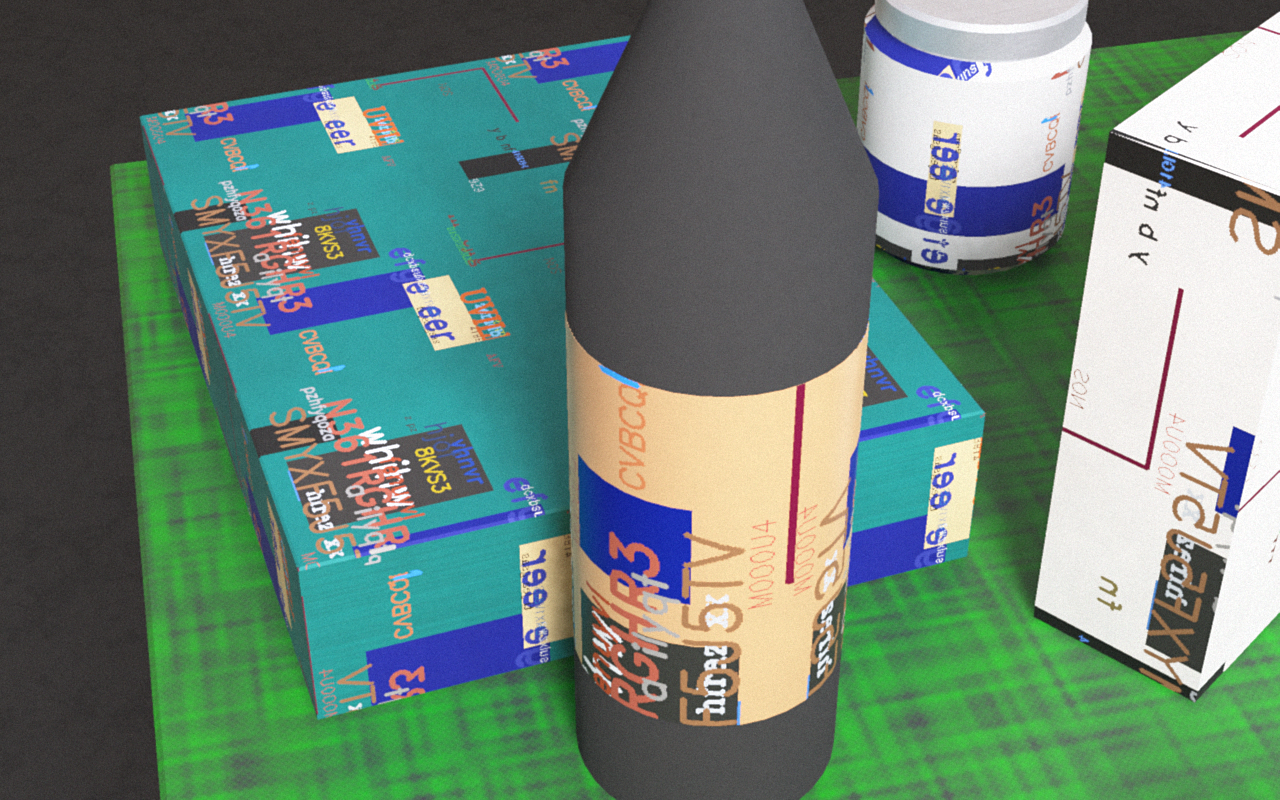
Q1. Which is farther from the spot the photo was taken from, the spot at (753, 720) or the spot at (350, 104)?
A1. The spot at (350, 104) lies farther out.

Q2. Could you check if the spot at (407, 342) is closer to the camera than 40cm?
A2. No.

Q3. How much is the distance from the spot at (350, 104) to the spot at (27, 475) in centimetres?
A3. It's about 134.6cm.

Q4. Work out how far the spot at (299, 531) is from the camera's viewpoint. Give it in centimetres.
A4. 58.4cm, roughly.

Q5. Need to know if the spot at (1279, 46) is further from the camera than the spot at (27, 475).
A5. No.

Q6. How far from the camera would you say the spot at (224, 361) is in centimetres?
A6. Around 65.3cm.

